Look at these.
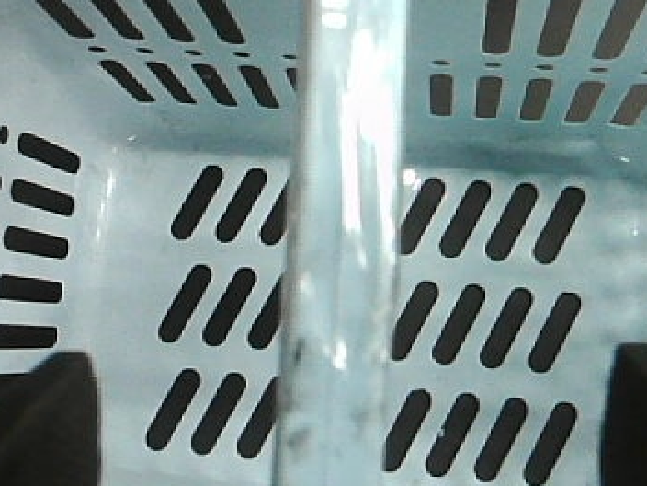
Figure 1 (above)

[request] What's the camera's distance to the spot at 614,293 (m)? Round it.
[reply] ~0.34 m
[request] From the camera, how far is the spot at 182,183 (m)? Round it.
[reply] ~0.37 m
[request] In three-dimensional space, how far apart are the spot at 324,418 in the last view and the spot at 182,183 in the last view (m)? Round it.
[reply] ~0.28 m
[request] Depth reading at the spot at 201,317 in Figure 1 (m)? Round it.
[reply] ~0.37 m
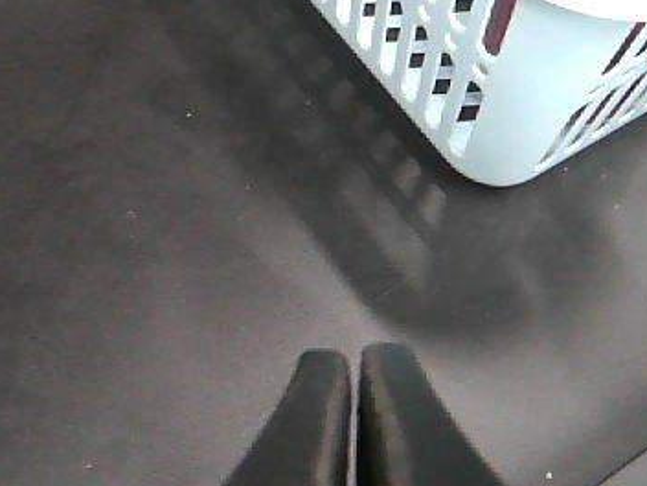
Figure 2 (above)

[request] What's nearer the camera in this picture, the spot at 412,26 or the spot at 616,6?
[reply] the spot at 616,6
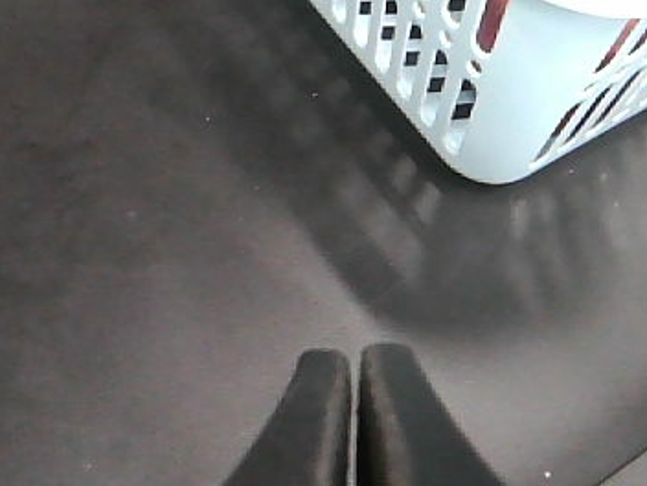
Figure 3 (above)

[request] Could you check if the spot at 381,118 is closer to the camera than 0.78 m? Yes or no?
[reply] yes
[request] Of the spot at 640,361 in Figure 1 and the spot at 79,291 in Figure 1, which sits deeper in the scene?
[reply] the spot at 79,291 in Figure 1
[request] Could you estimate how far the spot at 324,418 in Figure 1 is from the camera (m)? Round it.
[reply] ~0.11 m
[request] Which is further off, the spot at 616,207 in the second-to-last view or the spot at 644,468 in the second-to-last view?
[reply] the spot at 616,207 in the second-to-last view
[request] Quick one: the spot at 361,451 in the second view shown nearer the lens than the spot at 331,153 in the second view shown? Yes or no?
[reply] yes
